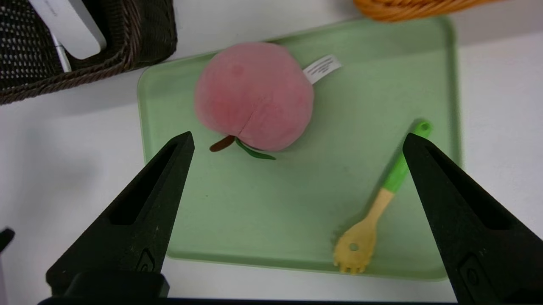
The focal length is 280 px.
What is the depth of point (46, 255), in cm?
50.3
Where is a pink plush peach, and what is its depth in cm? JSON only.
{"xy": [254, 95], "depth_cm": 24.3}
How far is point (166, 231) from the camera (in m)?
0.090
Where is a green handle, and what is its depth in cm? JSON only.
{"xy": [398, 174], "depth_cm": 27.3}
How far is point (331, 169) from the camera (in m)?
0.308
